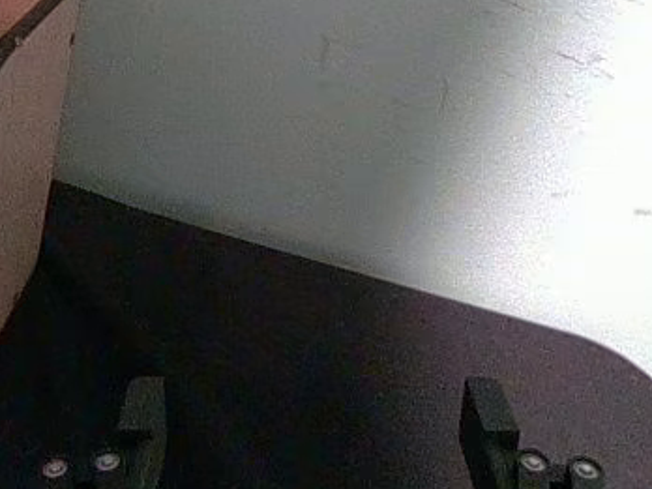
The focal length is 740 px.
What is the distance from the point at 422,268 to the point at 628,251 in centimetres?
11.2

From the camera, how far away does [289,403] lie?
0.313 m

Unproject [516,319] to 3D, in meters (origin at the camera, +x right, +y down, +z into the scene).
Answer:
(0.104, 0.040, 0.420)

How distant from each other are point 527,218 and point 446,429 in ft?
0.422

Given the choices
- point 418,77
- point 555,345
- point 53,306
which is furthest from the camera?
point 555,345

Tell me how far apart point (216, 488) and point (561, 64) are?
0.800 feet

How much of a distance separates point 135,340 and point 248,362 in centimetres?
4.9

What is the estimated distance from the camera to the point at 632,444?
1.226 ft

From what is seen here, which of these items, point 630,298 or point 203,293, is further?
point 630,298

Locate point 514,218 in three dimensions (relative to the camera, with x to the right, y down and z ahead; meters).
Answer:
(0.101, -0.015, 0.404)

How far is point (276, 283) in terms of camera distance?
0.370 metres

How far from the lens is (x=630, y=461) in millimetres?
364

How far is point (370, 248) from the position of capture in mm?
417

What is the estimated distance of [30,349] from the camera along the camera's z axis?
28.7 centimetres

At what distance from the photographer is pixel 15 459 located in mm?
251

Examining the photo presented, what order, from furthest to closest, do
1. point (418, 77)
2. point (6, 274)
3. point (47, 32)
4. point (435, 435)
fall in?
point (418, 77) > point (435, 435) > point (6, 274) > point (47, 32)

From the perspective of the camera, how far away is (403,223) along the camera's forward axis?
40.7 centimetres

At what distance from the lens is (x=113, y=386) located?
287mm

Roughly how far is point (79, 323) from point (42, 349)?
0.021 meters

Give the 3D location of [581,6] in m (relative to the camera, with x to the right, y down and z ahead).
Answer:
(0.117, -0.109, 0.336)

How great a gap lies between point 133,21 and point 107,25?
1.3 centimetres

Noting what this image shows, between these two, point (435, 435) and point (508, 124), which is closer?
point (435, 435)
